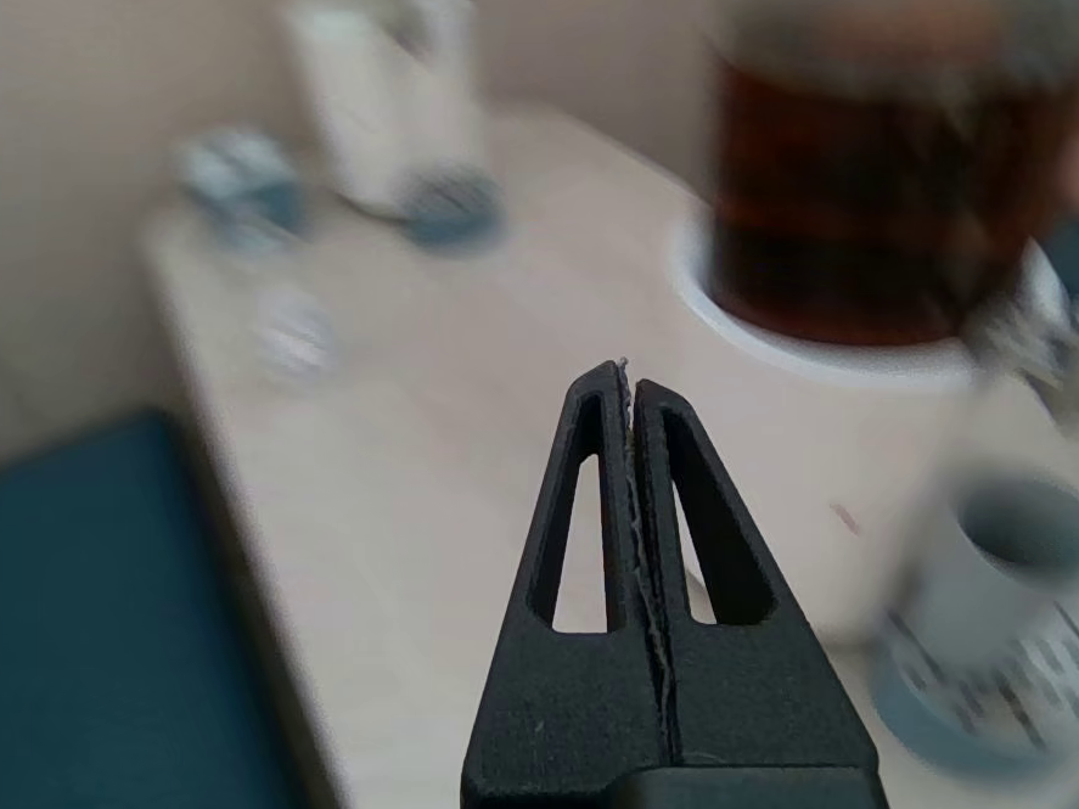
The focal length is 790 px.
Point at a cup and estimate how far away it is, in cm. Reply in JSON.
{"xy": [966, 588], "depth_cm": 41.5}
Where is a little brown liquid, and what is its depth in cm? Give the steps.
Position in the image: (891, 192)
Edges: (719, 162), (1057, 184)
Size in pixels = sqrt((1057 - 719)^2 + (184 - 162)^2) = 339 px
True size ≈ 15.1 cm
Depth = focal length * true size / size in pixels = 790 * 15.1 / 339 = 35.2 cm
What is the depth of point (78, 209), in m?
1.122
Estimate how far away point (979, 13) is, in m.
0.303
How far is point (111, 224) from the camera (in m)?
1.159
